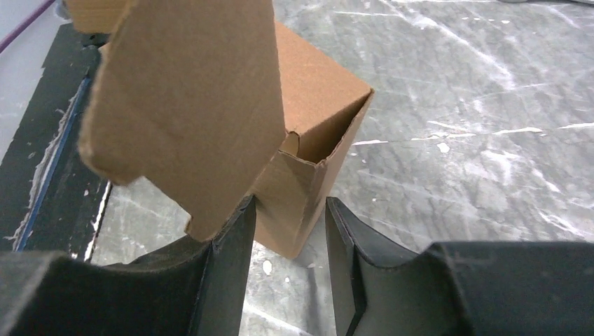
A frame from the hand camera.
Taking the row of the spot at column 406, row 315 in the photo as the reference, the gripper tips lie above it.
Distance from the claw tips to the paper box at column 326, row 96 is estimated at 5 cm.
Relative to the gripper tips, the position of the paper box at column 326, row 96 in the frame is higher.
